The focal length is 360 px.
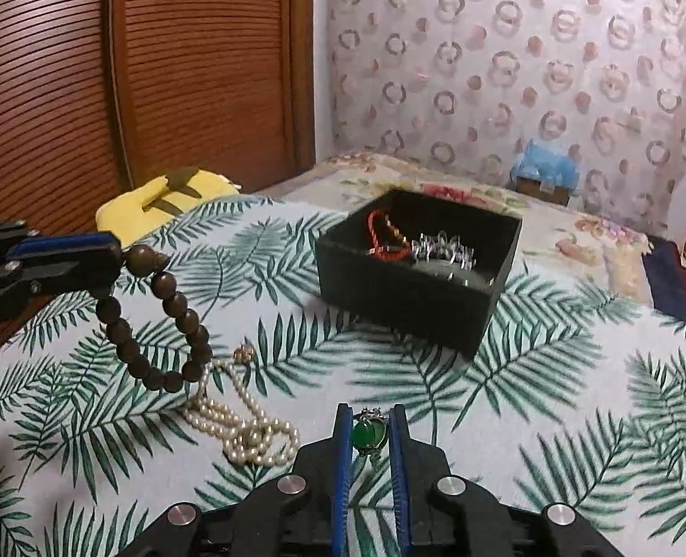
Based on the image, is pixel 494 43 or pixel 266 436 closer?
pixel 266 436

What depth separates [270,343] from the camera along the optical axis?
0.251m

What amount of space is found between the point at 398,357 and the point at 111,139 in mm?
962

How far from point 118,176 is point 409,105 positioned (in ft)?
5.654

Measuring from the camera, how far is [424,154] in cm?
210.8

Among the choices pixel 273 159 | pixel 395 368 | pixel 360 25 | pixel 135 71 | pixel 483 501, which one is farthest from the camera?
pixel 360 25

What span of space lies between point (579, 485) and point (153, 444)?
0.255m

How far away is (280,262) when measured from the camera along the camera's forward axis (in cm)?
34.2

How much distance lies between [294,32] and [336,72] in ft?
3.341

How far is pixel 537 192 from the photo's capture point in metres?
1.636

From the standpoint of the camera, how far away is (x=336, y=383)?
0.217 metres

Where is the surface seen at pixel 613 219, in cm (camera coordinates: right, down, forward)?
(153.0, -40.4, 159.7)

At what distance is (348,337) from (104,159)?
910 mm

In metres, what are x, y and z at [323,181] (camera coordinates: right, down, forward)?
(-0.074, -0.349, 1.244)

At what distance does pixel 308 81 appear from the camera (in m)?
2.040

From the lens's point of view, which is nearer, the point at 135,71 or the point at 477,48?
the point at 135,71

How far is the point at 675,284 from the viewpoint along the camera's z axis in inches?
29.81

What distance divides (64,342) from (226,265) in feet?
0.615

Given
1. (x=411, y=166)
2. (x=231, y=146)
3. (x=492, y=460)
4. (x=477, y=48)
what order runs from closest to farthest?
(x=492, y=460) < (x=231, y=146) < (x=411, y=166) < (x=477, y=48)

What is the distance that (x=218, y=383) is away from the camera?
22.2cm

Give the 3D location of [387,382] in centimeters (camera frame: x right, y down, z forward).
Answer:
(2.8, 6.5, 21.6)

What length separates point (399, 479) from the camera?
0.079m
